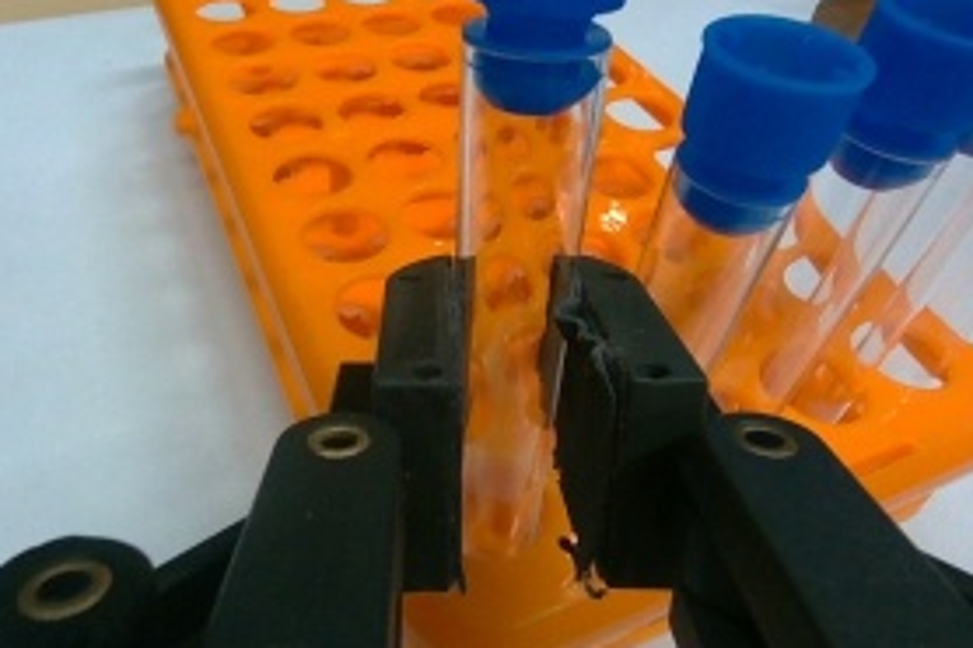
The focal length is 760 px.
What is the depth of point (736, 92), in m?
0.07
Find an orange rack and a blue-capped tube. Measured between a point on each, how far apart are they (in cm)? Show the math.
Orange rack: pixel (313, 29), depth: about 22.9 cm
Blue-capped tube: pixel (782, 78), depth: about 7.1 cm
Difference across the image: about 9.2 cm
Depth difference = 22.9 - 7.1 = 15.8 cm
Straight-line distance = sqrt(difference across the image^2 + depth difference^2) = sqrt(9.2^2 + 15.8^2) = 18.3 cm
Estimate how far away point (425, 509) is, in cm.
8.0
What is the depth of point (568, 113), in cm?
6.8
